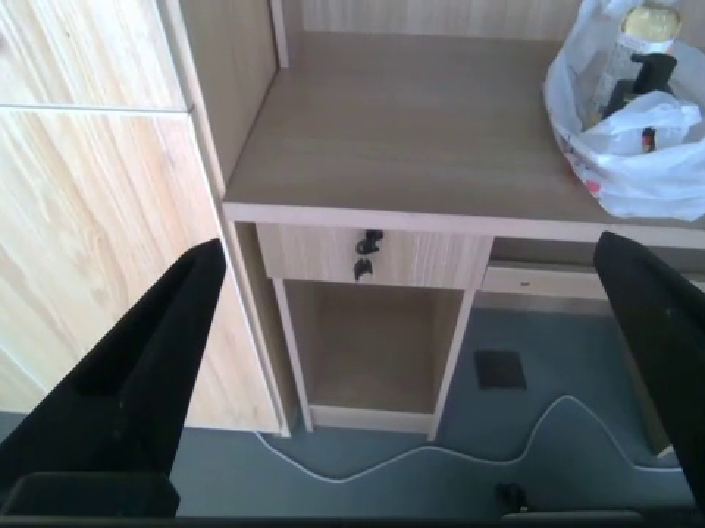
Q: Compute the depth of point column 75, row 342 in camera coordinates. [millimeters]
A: 763 mm.
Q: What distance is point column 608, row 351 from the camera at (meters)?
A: 1.140 m.
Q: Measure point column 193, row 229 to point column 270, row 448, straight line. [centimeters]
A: 59.4 cm.
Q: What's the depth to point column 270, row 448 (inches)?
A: 39.1 in.
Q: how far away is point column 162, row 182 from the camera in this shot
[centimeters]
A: 52.4 cm.
